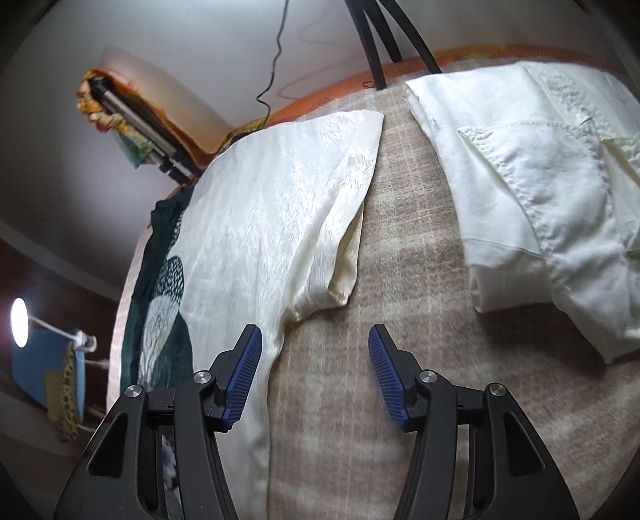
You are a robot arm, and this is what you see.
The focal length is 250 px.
Operator: Quick one: depth of the blanket at (400, 280)? Reply in plain English.
Robot: The blanket at (400, 280) has a depth from the camera of 13.2 cm.
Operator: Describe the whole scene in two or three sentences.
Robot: Two pieces of white fabric, one of them a folded garment with a pocket, lie on a beige, plaid-textured cloth surface, with a black two-fingered gripper reaching in from the bottom. A dark patterned cloth lies beside the left white fabric, and colourful orange fabric runs along the far edge. A pale wall, black legs and a cable are behind, and a lit lamp is visible at the far left.
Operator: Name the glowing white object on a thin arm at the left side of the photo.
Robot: A lamp
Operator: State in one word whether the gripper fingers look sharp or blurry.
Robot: Sharp
Operator: For pixel (499, 337) and pixel (226, 466), whose distance to the camera is larger? Reply in plain English.
Robot: As for pixel (499, 337) and pixel (226, 466), the farther away is pixel (226, 466).
Operator: Let me know the depth of the shirt at (279, 192). Reply in plain English.
Robot: Along the camera's viewing axis, the shirt at (279, 192) is 21.6 cm out.
